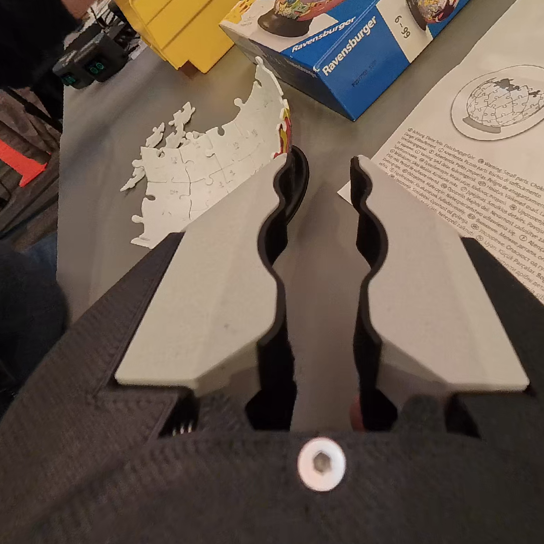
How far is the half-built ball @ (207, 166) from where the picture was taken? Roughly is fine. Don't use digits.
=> twenty-eight centimetres
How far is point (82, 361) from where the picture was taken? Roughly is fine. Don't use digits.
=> seven centimetres
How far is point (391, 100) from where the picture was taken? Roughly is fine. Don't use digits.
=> twenty-two centimetres
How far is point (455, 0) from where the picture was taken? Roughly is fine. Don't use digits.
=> twenty centimetres
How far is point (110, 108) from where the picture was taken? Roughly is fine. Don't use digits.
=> fifty-nine centimetres
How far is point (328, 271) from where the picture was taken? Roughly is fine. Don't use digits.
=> twenty centimetres
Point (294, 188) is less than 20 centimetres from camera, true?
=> no
